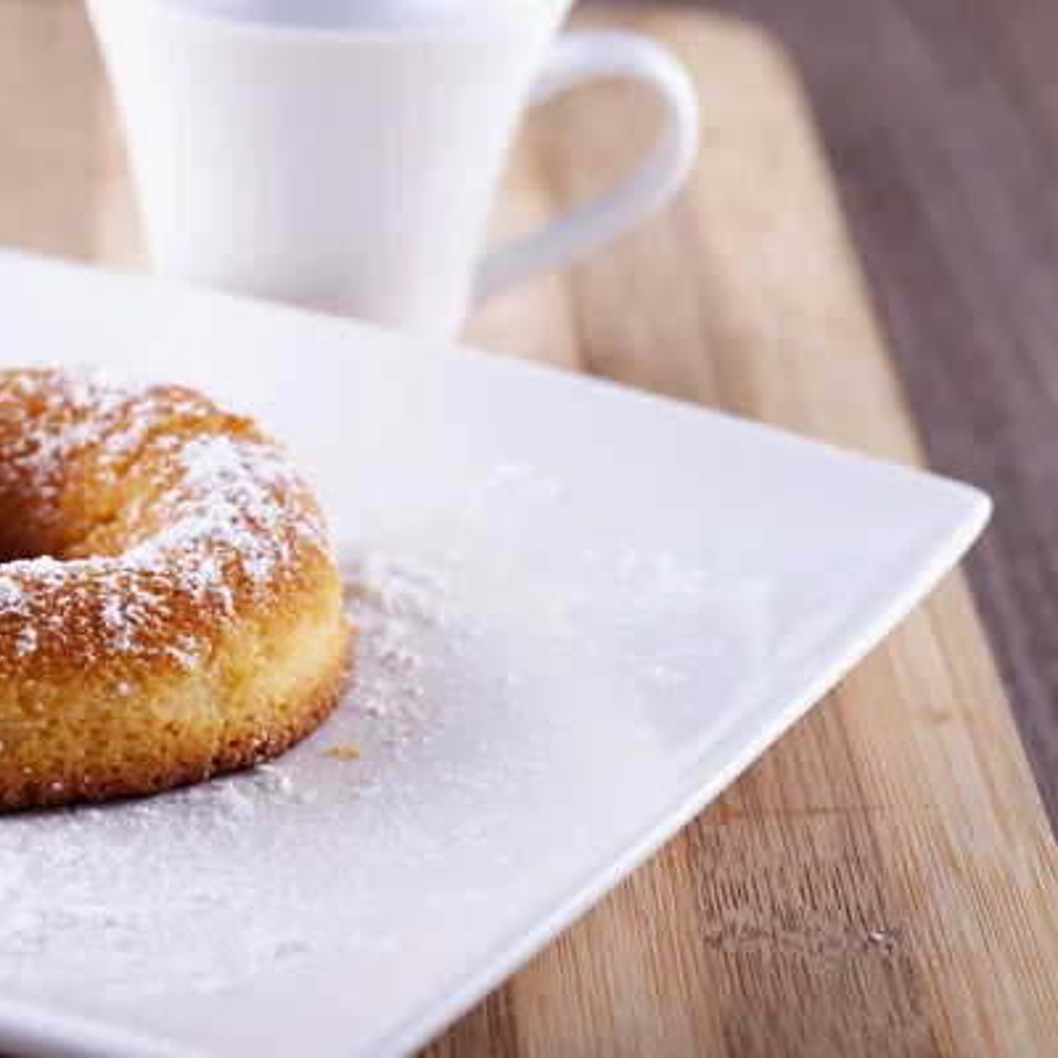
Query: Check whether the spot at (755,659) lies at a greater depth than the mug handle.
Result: no
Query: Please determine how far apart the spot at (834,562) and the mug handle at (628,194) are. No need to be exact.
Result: Approximately 4 inches.
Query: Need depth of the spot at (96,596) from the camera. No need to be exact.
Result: Maybe 15 inches.
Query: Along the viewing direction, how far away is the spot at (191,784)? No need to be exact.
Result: That's 15 inches.
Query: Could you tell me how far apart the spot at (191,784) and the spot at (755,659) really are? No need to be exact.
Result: Somewhere around 3 inches.
